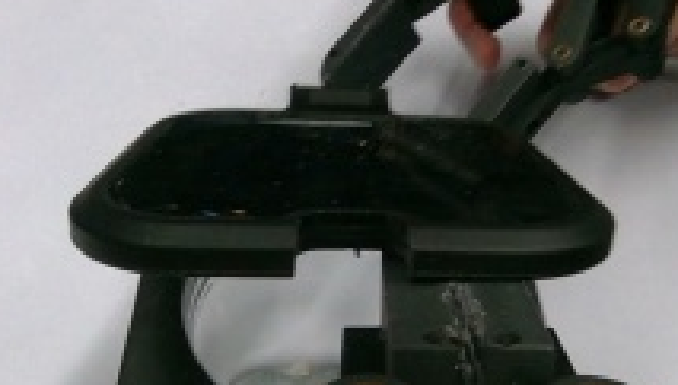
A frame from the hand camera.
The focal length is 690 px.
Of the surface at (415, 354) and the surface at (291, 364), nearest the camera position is the surface at (415, 354).
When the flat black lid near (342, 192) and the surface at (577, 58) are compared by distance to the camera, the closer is the flat black lid near (342, 192).
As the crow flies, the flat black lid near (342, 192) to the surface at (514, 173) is 0.024 meters.
